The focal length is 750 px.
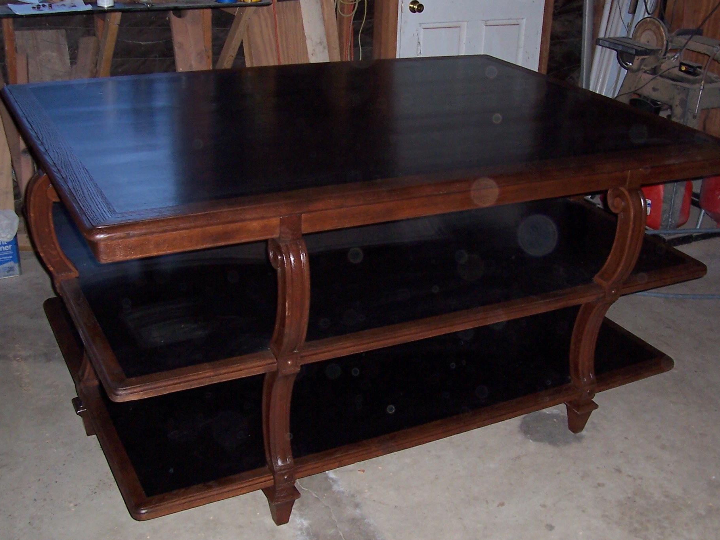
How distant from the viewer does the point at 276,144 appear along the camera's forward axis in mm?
1865

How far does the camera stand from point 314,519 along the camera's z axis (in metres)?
2.00

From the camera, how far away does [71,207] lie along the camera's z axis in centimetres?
148

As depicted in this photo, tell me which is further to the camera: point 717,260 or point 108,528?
point 717,260

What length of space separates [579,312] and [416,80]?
97 cm

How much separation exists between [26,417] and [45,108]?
957mm

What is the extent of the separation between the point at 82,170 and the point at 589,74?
12.6 ft

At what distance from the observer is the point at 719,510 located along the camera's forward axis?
2035mm

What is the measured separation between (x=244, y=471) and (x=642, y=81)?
304 centimetres

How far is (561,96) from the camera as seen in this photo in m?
2.41

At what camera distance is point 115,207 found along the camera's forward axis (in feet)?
4.80

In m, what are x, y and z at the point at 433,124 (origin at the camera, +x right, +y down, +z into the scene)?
(0.20, -0.40, 2.07)

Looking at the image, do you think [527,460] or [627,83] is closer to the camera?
[527,460]

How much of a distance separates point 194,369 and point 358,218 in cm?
48

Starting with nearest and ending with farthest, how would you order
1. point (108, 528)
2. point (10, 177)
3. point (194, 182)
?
point (194, 182) < point (108, 528) < point (10, 177)

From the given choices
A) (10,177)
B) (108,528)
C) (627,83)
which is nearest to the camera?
(108,528)

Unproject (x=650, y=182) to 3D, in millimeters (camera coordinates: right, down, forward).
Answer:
(757, -229, 1935)

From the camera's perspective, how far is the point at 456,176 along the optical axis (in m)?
1.70

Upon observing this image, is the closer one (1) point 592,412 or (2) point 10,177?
(1) point 592,412

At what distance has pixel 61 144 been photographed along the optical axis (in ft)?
5.81

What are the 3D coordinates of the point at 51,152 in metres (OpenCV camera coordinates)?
(-0.69, -0.26, 1.71)

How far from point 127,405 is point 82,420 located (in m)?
0.32

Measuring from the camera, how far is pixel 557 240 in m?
2.36
